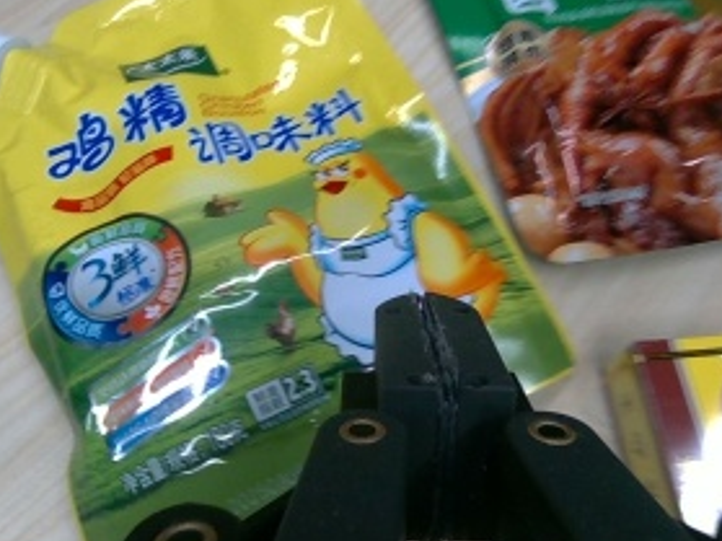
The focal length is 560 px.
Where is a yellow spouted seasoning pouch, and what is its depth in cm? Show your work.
Position in the image: (200, 229)
Edges: (22, 302), (465, 160)
Span in the image = √((465 - 22)² + (302 - 160)²) = 465 px
Real span ≈ 14.5 cm
Distance from the camera = focal length × real span / span in the image = 560 × 14.5 / 465 = 17.5 cm
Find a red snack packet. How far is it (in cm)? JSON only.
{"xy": [679, 138], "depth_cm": 19.8}
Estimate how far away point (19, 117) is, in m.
0.185
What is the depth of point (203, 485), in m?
0.139
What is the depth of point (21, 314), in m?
0.174
